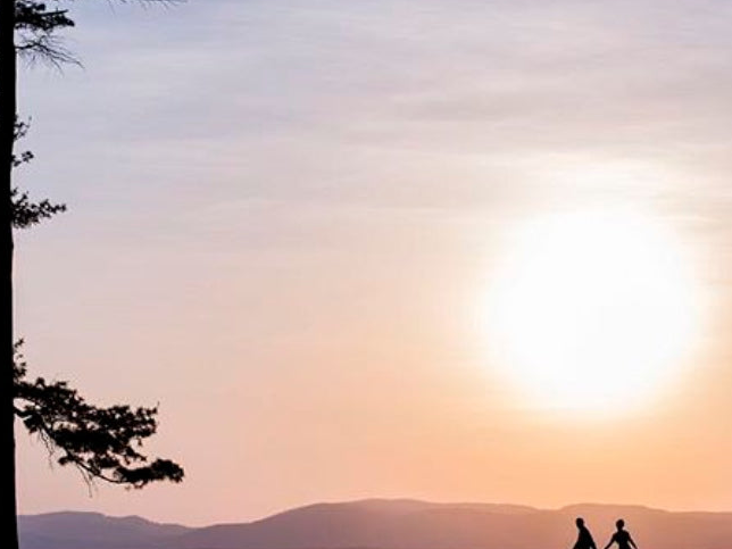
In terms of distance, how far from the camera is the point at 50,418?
28.9 meters

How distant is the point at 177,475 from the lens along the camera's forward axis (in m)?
29.7

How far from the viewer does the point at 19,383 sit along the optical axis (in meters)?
29.3

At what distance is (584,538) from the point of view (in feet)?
135

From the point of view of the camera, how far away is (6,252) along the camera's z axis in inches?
1010

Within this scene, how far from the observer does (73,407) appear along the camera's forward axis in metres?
29.1
